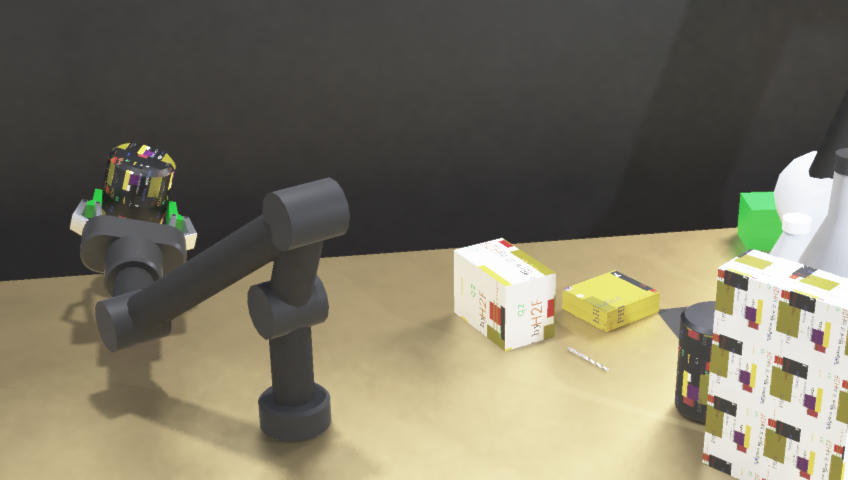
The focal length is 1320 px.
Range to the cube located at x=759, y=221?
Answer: 5.7 ft
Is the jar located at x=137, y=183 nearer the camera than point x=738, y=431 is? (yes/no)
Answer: No
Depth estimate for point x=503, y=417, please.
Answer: 4.6 ft
